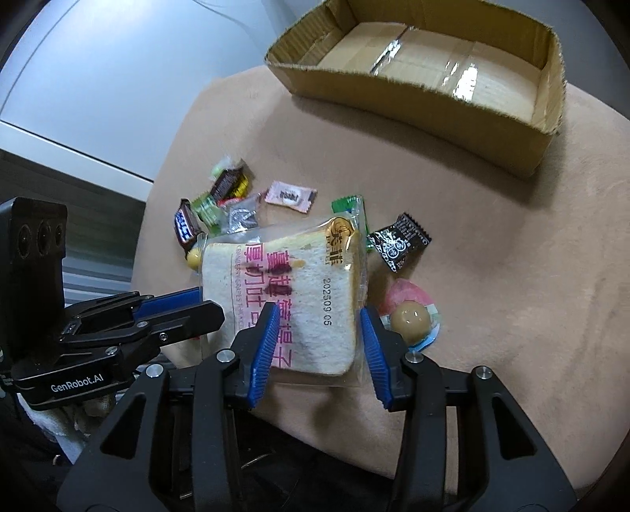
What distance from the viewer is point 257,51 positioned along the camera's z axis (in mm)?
449

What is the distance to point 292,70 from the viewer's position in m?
0.166

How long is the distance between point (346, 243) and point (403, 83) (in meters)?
0.103

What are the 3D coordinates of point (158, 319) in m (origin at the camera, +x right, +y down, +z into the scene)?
(-0.086, 0.039, 0.108)

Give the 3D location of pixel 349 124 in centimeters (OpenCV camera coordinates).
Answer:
(3.0, -11.4, 20.1)

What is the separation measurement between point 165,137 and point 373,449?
21.37 inches

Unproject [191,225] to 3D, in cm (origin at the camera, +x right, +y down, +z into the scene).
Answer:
(-14.3, -2.7, 25.1)

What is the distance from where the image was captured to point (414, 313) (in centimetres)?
14.3

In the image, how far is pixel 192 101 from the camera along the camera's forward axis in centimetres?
37.7

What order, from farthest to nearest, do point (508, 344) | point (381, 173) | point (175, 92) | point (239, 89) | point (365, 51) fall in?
1. point (175, 92)
2. point (239, 89)
3. point (365, 51)
4. point (381, 173)
5. point (508, 344)

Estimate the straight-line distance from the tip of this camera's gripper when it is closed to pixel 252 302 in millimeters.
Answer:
38

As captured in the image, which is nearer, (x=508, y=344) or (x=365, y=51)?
(x=508, y=344)

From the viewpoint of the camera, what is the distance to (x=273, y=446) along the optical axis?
0.174 meters

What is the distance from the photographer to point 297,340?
0.121 metres

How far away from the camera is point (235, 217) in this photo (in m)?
0.206

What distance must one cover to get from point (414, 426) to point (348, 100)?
22.5 cm

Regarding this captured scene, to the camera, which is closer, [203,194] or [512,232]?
[512,232]

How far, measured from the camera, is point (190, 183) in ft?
0.974

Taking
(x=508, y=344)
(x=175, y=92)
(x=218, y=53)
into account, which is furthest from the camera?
(x=218, y=53)

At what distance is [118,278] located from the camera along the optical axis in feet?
1.454

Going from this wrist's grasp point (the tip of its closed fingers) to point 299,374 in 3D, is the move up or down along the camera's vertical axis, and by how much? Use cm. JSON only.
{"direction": "down", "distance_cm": 3.5}

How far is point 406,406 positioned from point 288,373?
0.081 metres

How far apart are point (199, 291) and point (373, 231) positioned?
0.131 m

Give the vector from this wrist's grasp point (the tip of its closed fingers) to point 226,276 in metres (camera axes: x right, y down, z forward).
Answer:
(-0.057, -0.020, 0.012)

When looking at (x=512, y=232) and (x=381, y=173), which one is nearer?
(x=512, y=232)

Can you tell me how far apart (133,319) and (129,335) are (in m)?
0.058

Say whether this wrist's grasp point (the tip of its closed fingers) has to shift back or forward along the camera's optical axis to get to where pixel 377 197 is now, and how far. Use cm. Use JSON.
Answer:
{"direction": "forward", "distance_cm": 4.9}
